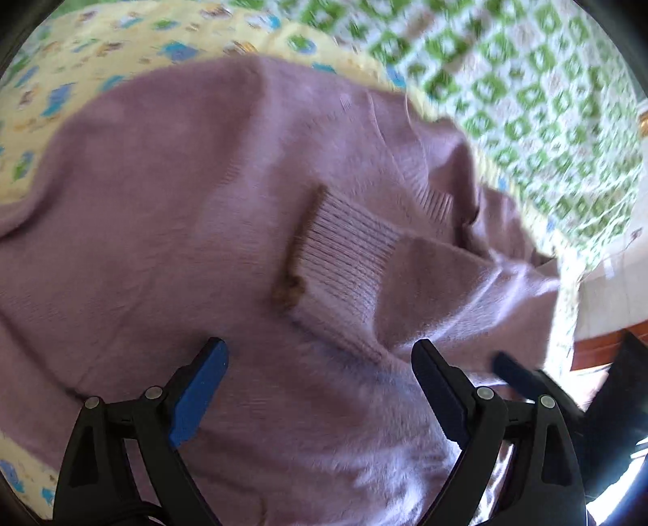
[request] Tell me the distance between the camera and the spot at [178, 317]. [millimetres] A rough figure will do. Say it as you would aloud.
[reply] ninety-seven millimetres
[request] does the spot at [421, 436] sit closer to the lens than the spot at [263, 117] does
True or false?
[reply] false
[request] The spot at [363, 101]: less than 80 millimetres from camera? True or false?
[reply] false
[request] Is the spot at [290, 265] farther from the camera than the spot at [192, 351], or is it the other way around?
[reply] the spot at [290, 265]
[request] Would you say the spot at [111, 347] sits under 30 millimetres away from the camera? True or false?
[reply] false
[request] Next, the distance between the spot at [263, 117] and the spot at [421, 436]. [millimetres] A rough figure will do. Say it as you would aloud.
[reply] two hundred twenty-four millimetres
